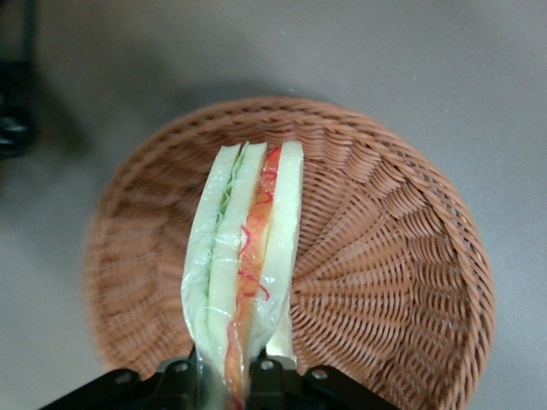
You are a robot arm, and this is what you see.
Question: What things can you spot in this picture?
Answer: I can see a wrapped sandwich, a round woven basket, a black gripper, a plain grey surface and a blurry dark object at the left edge.

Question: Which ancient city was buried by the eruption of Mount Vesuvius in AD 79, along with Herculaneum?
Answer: Pompeii was buried by that eruption.

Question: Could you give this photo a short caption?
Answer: A black gripper holds a wrapped sandwich over a round wicker basket.

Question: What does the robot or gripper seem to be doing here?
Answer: It seems to be either placing food into a container or picking it up out of one.

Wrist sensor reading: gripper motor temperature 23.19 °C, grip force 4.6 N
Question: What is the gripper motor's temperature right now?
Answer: The gripper motor temperature is 23.19 °C.

Question: So how much further back is point 25,294 than the sandwich at 248,273, then? (in inches) Roughly is fine.
Answer: 8

